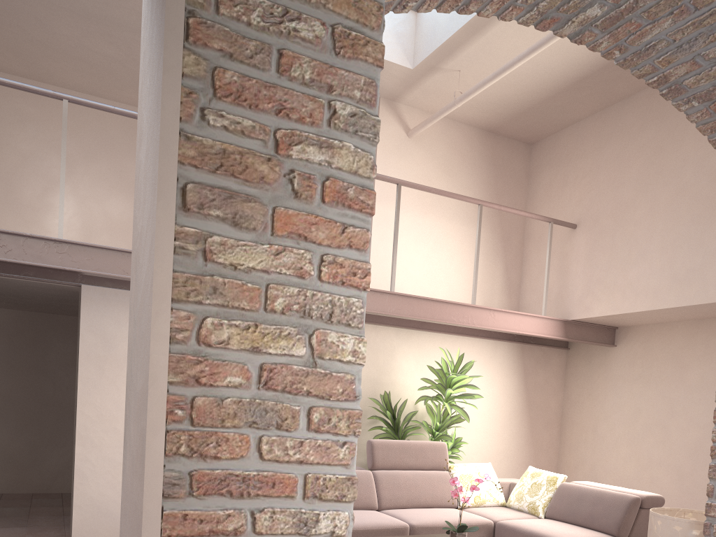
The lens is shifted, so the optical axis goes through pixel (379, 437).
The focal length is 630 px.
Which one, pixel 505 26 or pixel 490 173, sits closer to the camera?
pixel 505 26

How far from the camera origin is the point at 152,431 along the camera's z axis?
46.9 inches

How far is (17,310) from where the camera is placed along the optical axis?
6.93 m

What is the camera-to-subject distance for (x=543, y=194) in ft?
22.7

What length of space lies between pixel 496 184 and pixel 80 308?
4488 millimetres

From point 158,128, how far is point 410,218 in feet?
18.4

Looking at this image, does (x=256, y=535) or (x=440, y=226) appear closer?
(x=256, y=535)

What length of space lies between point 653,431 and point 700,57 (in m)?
4.76

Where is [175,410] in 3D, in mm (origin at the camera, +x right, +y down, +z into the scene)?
(-390, -53, 1214)

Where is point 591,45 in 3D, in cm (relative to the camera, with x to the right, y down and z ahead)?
(70, -130, 210)

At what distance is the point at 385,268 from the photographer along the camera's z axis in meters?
6.40

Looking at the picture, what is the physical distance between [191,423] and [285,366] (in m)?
0.22

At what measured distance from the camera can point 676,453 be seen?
613 centimetres

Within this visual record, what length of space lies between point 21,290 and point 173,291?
5.10m

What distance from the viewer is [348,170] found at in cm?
134

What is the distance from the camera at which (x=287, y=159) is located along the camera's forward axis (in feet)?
4.19

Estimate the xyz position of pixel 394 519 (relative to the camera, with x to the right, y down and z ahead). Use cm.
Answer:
(11, 62, 477)

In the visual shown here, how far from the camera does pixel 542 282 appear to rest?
271 inches

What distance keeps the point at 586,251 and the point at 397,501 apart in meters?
3.25

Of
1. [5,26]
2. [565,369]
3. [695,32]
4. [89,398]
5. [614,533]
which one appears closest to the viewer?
[695,32]

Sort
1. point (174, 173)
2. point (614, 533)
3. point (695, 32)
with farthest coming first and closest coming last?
point (614, 533), point (695, 32), point (174, 173)

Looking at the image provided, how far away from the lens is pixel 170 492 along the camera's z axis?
3.99ft
